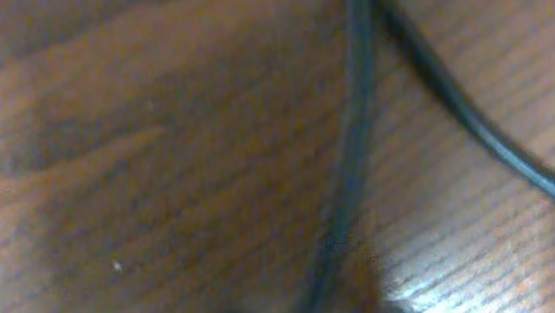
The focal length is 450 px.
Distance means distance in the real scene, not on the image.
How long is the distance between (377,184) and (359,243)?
1.3 cm

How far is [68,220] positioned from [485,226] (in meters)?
0.090

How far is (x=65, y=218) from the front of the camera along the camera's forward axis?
0.096m

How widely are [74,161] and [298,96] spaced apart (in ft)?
0.156

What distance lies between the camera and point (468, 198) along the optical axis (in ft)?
0.314

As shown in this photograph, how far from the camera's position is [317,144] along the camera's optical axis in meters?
0.095

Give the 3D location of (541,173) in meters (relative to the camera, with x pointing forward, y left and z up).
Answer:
(0.095, -0.059, -0.004)

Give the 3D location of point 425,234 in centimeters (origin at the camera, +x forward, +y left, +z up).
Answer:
(9.7, -3.3, -1.7)

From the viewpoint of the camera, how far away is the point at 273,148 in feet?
0.310

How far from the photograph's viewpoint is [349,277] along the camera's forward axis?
0.319ft

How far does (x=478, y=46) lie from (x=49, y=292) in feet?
0.344

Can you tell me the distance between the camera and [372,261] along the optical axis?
3.82 inches

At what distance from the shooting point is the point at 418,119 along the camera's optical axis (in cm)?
9.4

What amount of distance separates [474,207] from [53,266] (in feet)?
0.301

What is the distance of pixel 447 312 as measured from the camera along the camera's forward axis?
0.322 feet

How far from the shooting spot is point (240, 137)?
0.094 m

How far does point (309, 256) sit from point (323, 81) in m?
0.038

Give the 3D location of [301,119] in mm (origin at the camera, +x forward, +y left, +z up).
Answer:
(94, -5, 7)
